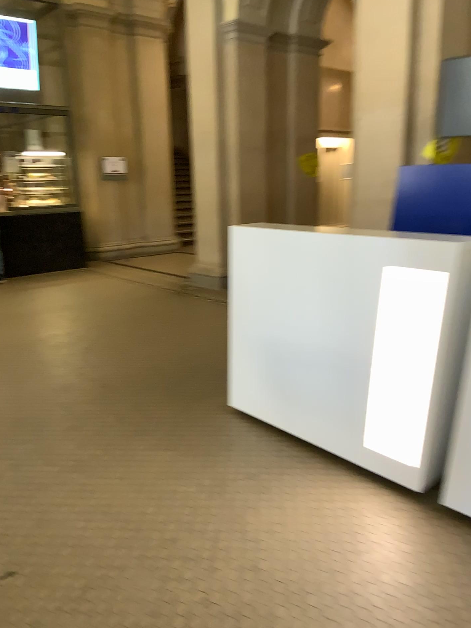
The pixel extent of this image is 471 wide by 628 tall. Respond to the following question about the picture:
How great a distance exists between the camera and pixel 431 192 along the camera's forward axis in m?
3.71

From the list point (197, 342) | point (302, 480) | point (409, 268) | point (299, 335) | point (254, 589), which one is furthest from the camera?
point (197, 342)

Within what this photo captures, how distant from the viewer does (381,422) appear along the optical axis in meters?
2.47

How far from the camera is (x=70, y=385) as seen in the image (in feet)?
12.5

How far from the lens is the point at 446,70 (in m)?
3.79

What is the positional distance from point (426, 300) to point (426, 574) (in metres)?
1.03

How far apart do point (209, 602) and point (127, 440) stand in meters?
1.29

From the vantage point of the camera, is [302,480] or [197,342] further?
[197,342]

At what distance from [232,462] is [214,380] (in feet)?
3.79

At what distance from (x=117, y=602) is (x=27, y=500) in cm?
83

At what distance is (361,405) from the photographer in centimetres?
252

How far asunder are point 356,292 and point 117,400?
1870 mm

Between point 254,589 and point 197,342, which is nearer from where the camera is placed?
point 254,589

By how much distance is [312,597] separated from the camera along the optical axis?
1.85 m

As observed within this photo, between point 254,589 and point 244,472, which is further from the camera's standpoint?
point 244,472

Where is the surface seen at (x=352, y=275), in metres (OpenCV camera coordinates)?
(0.52, -0.17, 2.39)

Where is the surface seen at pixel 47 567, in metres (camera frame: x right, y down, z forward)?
(-0.71, 0.96, 2.02)

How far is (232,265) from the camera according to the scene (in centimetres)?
297

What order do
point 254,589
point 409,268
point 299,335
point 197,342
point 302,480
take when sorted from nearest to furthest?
point 254,589 → point 409,268 → point 302,480 → point 299,335 → point 197,342

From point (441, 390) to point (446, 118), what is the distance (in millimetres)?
2431

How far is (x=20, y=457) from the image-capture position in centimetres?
282

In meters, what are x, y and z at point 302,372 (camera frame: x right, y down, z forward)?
(0.35, 0.31, 2.78)

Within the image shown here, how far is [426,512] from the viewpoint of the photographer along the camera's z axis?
2.31 meters
